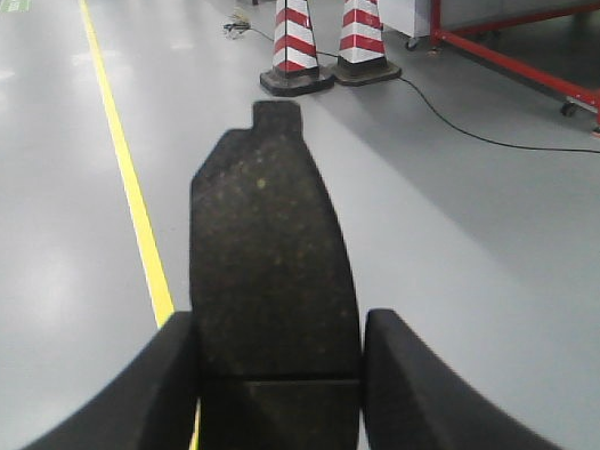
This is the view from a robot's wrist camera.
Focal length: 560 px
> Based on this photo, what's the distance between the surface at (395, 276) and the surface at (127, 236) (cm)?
90.1 cm
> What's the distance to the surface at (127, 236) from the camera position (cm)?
189.4 cm
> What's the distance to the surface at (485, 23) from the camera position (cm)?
332.0 cm
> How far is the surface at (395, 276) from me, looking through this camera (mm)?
1670 mm
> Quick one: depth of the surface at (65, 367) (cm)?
143.0 cm
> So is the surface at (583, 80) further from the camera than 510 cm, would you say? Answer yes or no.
No
